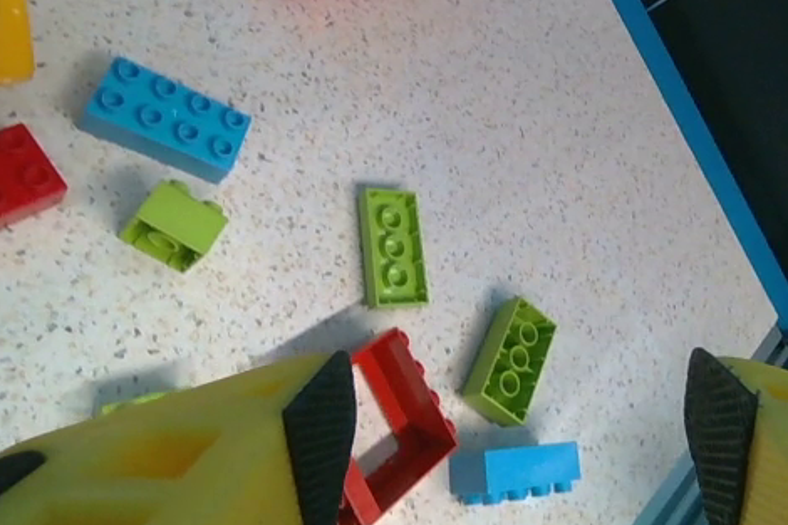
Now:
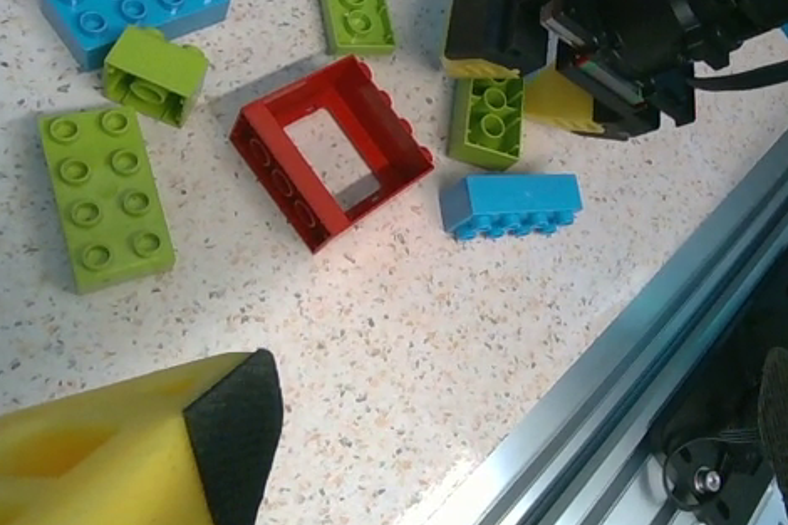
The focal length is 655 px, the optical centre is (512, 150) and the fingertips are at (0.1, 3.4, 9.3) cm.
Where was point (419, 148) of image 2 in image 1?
[445, 422]
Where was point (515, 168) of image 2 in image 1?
[521, 425]
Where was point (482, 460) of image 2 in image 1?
out of view
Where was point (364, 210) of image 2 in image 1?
[387, 483]
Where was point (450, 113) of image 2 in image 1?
[467, 363]
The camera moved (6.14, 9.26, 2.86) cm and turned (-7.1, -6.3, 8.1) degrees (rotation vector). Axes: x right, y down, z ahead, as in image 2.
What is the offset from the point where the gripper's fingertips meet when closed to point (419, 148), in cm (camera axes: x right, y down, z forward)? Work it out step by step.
Same point in image 1: (445, 422)
Lens distortion: small
Without the rotation = (445, 422) rotated by (7.1, 6.3, -8.1) degrees = (550, 332)
Shift in y = 332 − 148 = 184 px
Pixels from centre = 332 − 150 = 182 px
Depth = (focal length × move down − pixels from centre × move ahead) / shift = (655 × 9.26 − 182 × 2.86) / 184 = (6065.3 − 520.52) / 184 = 5544.78 / 184 = 30.1 cm
Right of the camera = (x − centre x) × depth / focal length = (419 − 512) × 30.1 / 655 = -4.3 cm
Down from the camera = (y − centre y) × depth / focal length = (148 − 150) × 30.1 / 655 = -0.1 cm
From the fingertips = (right, down, depth) − fingertips = (-4.3, -0.1, 30.1) − (0.1, 3.4, 9.3) = (-4.4, -3.5, 20.8) cm
Between the fingers? no
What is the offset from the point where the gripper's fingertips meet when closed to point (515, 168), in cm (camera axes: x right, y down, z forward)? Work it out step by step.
Same point in image 1: (521, 425)
Lens distortion: small
Without the rotation = (521, 425) rotated by (7.1, 6.3, -8.1) degrees = (623, 327)
Shift in y = 327 − 168 = 159 px
Pixels from centre = 327 − 150 = 177 px
Depth = (focal length × move down − pixels from centre × move ahead) / shift = (655 × 9.26 − 177 × 2.86) / 159 = (6065.3 − 506.22) / 159 = 5559.08 / 159 = 35.0 cm
Right of the camera = (x − centre x) × depth / focal length = (515 − 512) × 35.0 / 655 = 0.2 cm
Down from the camera = (y − centre y) × depth / focal length = (168 − 150) × 35.0 / 655 = 1.0 cm
From the fingertips = (right, down, depth) − fingertips = (0.2, 1.0, 35.0) − (0.1, 3.4, 9.3) = (0.1, -2.4, 25.7) cm
Between the fingers? no
